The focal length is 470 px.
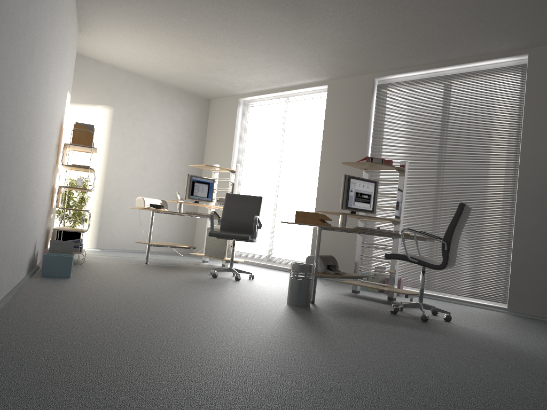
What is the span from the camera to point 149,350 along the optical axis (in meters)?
2.32

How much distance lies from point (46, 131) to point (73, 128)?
1.52 meters

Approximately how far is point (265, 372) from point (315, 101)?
603cm

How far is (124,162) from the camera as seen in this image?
789 cm

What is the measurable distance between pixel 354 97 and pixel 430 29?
1859 millimetres

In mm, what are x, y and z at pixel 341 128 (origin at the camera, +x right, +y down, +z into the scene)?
(1000, -1134, 7011)

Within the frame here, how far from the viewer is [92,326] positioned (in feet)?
8.73

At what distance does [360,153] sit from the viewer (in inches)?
265

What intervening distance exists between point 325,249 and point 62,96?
400 centimetres

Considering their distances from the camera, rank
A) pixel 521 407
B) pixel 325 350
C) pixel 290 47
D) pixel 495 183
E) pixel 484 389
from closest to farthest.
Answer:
pixel 521 407 < pixel 484 389 < pixel 325 350 < pixel 495 183 < pixel 290 47

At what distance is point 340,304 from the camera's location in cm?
456

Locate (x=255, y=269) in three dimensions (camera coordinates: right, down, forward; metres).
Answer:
(-0.28, 0.98, 7.15)

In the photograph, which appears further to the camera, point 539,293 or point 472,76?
point 472,76

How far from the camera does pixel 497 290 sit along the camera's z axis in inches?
212

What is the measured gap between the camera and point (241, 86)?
8038mm

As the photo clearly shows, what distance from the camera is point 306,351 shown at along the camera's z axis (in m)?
2.62

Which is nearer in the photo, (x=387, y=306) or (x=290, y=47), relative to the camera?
(x=387, y=306)

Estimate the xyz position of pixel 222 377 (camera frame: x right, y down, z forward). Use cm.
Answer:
(-22, 74, 203)

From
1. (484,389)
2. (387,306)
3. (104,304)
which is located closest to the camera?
(484,389)

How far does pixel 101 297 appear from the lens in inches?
141

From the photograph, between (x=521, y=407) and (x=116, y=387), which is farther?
(x=521, y=407)

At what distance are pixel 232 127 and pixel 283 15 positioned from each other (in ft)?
11.9

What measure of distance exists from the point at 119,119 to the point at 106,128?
297 millimetres
